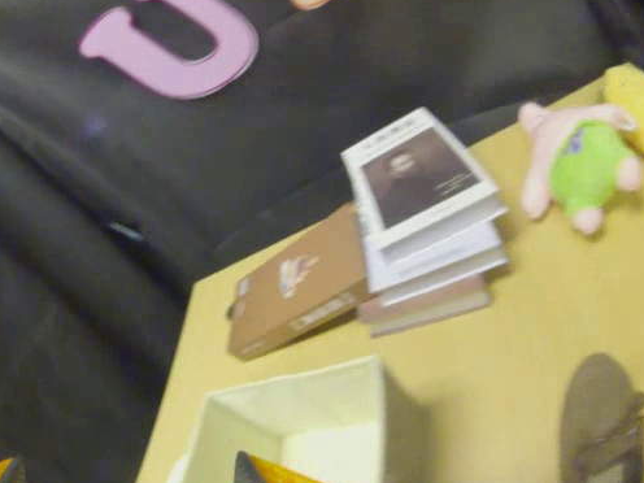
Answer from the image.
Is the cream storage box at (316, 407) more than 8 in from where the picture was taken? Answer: yes
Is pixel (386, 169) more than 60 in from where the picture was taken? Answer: no
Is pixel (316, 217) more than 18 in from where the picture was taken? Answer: yes
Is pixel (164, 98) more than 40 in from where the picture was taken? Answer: no
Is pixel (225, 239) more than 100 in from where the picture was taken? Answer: no
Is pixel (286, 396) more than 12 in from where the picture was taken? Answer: yes
